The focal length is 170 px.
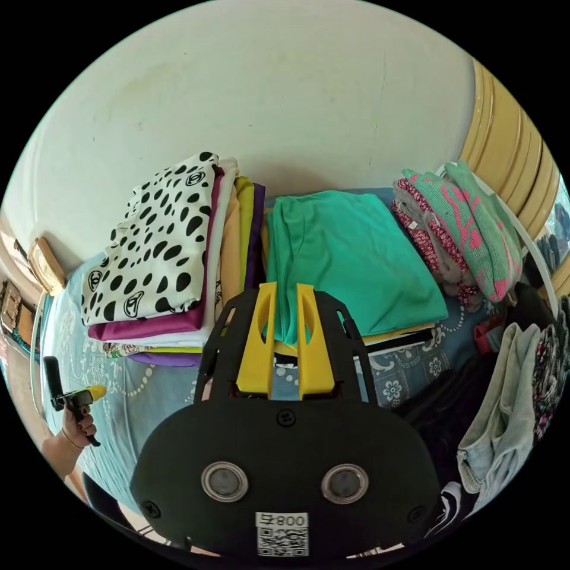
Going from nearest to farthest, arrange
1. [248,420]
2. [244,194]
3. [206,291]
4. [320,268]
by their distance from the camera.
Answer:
[248,420] < [206,291] < [320,268] < [244,194]

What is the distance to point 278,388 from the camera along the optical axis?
0.260 m

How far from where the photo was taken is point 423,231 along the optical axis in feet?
1.319

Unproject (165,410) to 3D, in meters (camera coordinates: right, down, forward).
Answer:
(-0.231, 0.233, 0.225)

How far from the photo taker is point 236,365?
6.7 cm

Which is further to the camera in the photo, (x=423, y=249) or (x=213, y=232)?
(x=423, y=249)

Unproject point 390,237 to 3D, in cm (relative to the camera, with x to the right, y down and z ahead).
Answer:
(26.2, -13.3, 35.0)

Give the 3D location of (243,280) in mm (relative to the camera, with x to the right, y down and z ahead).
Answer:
(-56, -15, 228)

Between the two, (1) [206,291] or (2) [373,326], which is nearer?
(1) [206,291]

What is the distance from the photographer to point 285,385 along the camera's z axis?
0.262 meters

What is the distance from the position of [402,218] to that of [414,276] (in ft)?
1.008

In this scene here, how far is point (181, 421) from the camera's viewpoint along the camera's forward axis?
0.131ft

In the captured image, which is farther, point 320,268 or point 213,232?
point 320,268

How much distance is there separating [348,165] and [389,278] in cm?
49.8

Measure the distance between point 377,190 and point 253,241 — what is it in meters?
0.625

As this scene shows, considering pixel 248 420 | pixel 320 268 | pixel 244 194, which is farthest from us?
pixel 244 194

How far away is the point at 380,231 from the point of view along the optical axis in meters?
0.359

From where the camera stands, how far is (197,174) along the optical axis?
0.241m

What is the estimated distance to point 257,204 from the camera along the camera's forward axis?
36.4 cm

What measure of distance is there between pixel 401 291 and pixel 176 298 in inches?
13.25

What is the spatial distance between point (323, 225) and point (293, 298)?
0.202 m

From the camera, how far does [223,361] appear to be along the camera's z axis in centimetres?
6.8
